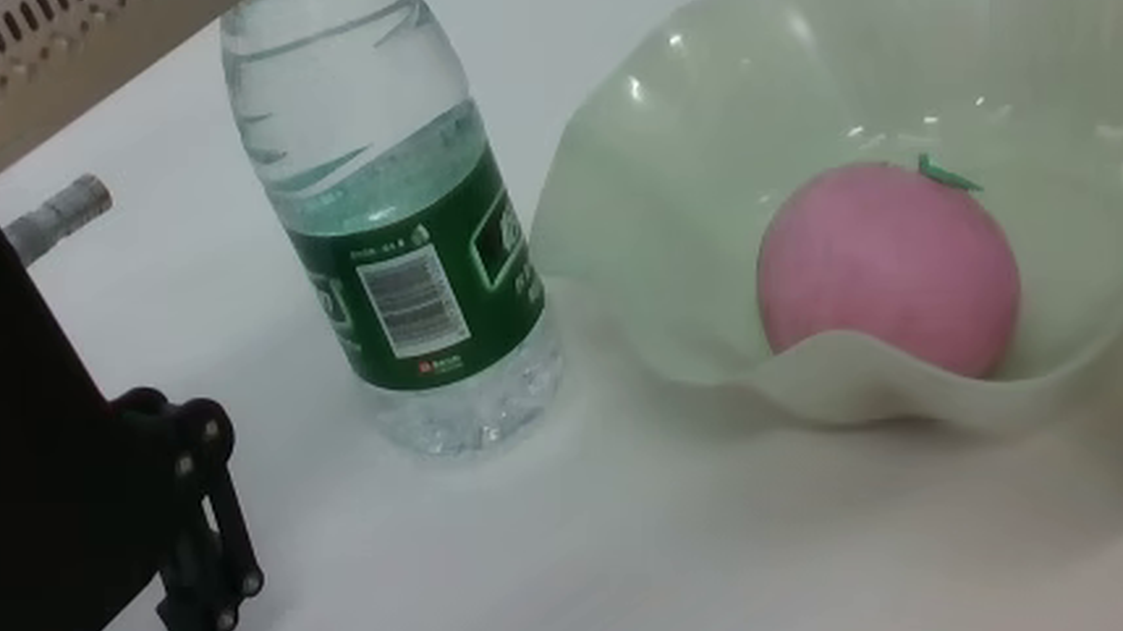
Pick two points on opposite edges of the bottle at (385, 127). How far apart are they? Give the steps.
True size ~ 5.7 cm
Endpoints: (265, 186), (467, 88)
Apparent size = sqrt((467 - 265)**2 + (186 - 88)**2) = 225 px
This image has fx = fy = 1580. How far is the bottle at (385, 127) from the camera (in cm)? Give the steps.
Depth = focal length * true size / apparent size = 1580 * 5.7 / 225 = 40.0 cm
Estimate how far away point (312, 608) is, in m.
0.413
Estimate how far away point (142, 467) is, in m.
0.341
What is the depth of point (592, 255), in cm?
42.3
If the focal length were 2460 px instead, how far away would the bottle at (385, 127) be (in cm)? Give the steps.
Depth = focal length * true size / apparent size = 2460 * 5.7 / 225 = 62.3 cm
